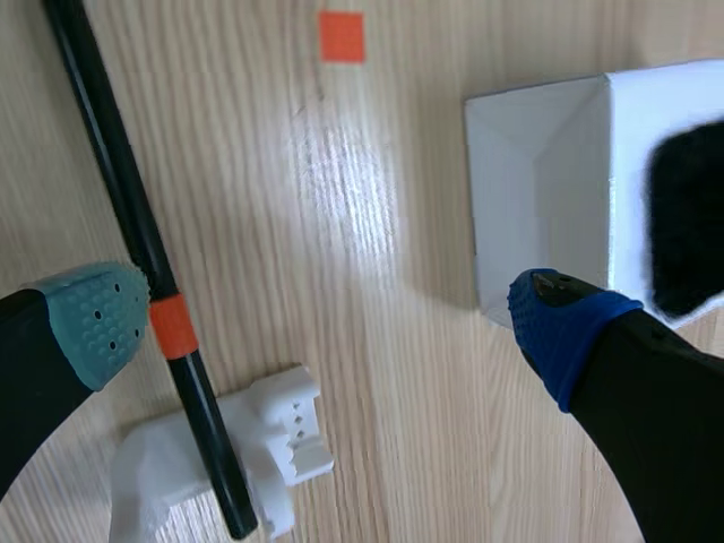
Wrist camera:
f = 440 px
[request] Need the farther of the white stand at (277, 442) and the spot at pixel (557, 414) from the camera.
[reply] The spot at pixel (557, 414)
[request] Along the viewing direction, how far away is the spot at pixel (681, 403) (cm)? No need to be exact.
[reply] 7 centimeters
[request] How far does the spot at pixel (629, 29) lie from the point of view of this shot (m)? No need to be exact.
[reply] 0.25 meters
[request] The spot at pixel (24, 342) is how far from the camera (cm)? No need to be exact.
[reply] 8 centimeters
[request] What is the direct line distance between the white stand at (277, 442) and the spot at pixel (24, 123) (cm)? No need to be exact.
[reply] 14 centimeters
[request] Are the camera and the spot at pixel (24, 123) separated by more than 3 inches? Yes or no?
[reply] Yes
